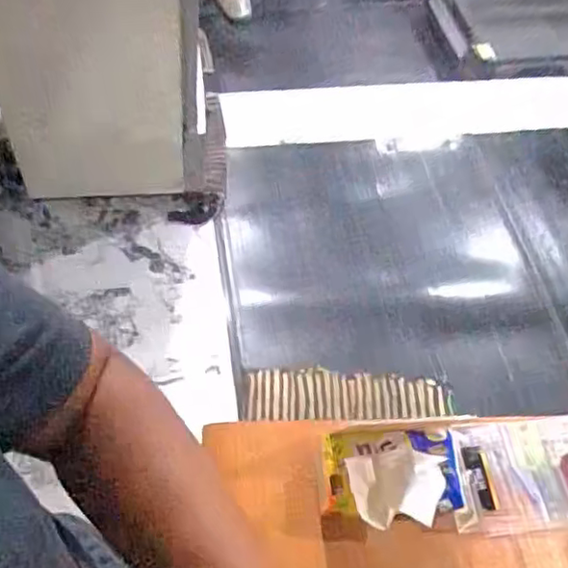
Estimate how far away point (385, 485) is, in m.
0.77
